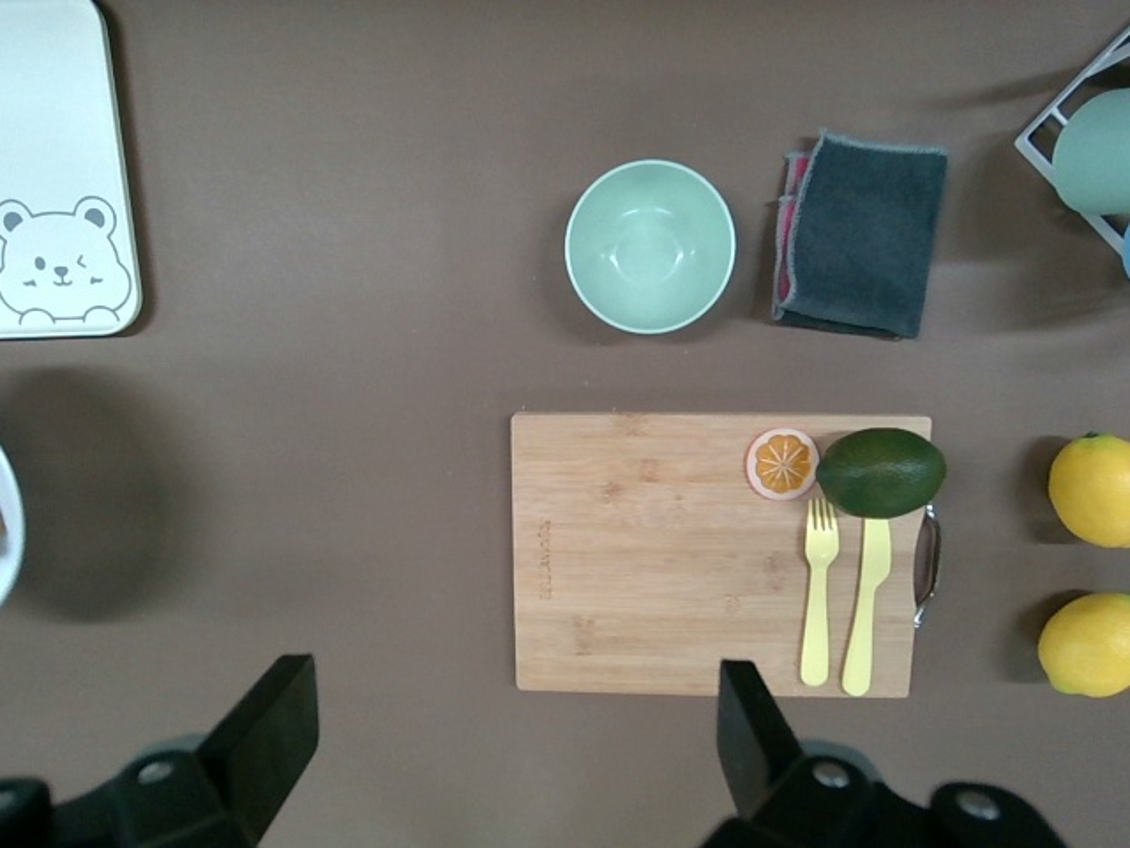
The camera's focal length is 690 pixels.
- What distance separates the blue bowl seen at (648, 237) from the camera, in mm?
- Approximately 527 millimetres.
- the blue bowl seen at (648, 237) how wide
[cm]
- Around 12.2 centimetres, I'd say.
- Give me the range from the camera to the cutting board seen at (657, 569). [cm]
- Its depth is about 56.5 centimetres.
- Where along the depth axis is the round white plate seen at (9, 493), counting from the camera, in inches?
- About 21.3 inches from the camera.
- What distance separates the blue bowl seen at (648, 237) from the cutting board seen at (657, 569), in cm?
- It's about 26.7 centimetres.
